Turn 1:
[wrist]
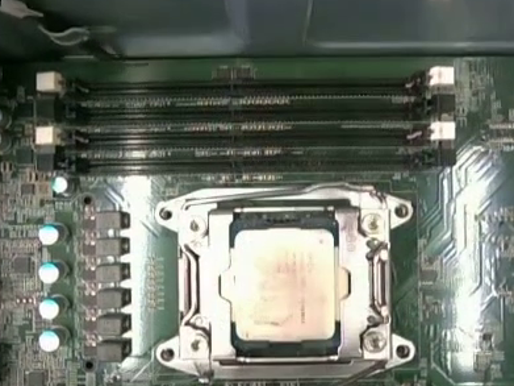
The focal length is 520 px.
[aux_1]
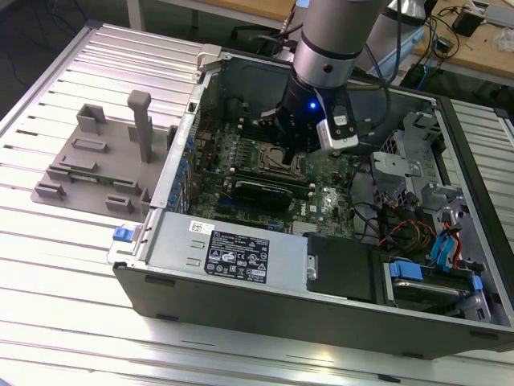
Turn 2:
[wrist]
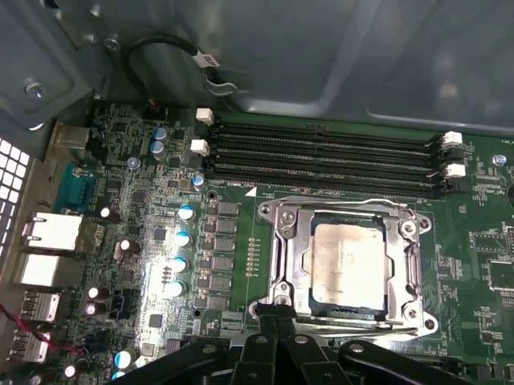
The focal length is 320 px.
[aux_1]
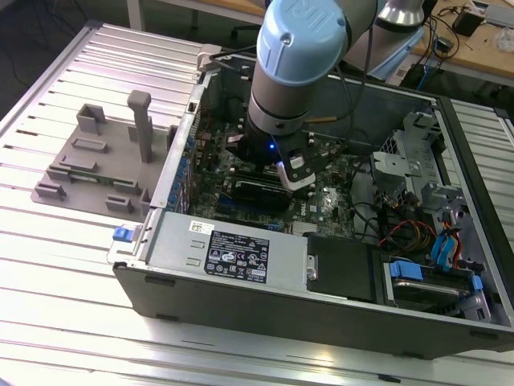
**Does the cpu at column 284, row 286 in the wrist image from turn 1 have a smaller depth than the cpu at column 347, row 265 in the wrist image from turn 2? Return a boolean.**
false

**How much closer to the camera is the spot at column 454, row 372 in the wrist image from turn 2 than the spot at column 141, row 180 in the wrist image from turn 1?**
5.3 centimetres

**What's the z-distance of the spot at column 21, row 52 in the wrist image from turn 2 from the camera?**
about 11.6 centimetres

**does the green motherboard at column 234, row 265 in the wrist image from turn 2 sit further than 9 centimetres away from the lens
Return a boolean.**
true

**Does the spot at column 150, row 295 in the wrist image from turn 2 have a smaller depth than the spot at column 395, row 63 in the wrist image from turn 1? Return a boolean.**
true

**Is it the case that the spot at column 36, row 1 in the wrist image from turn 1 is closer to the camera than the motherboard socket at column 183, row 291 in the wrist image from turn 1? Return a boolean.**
true

